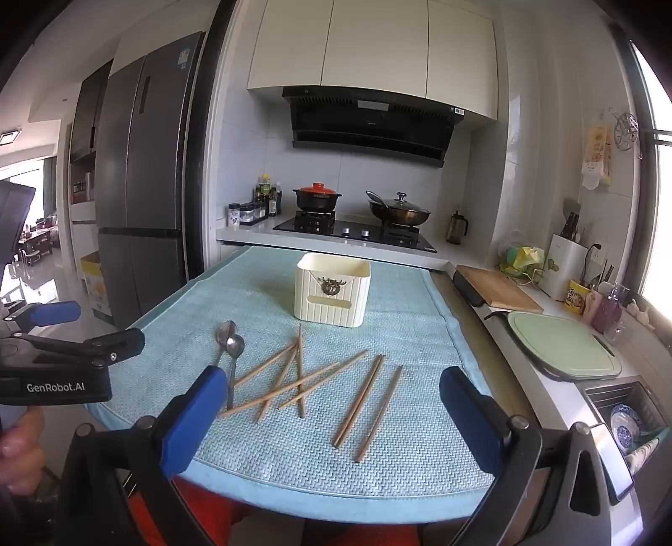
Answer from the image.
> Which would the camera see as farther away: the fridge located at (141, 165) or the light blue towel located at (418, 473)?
fridge
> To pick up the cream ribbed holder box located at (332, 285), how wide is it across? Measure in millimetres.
160
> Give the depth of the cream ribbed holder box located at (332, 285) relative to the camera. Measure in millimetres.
552
